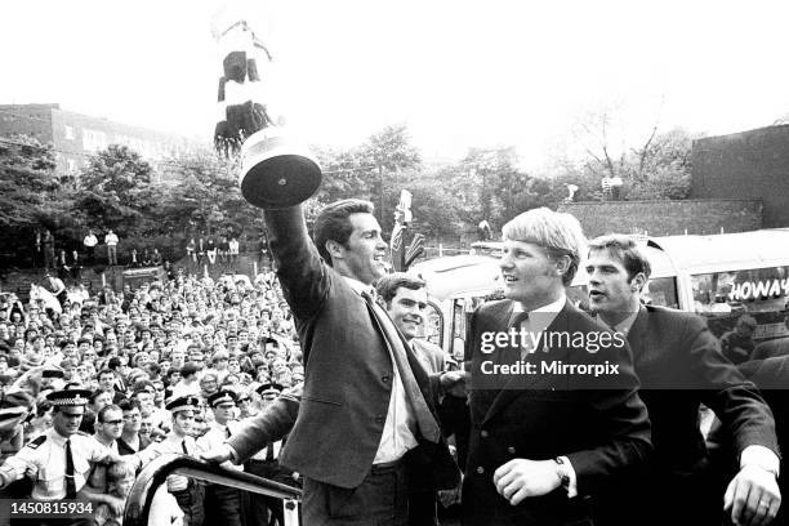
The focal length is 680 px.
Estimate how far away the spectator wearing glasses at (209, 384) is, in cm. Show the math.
Edge pixels: (208, 369), (208, 398)
Real size ≈ 32.0 cm
Size in pixels = 398 - 369 = 29 px
Depth = focal length * real size / size in pixels = 680 * 32.0 / 29 = 750.3 cm
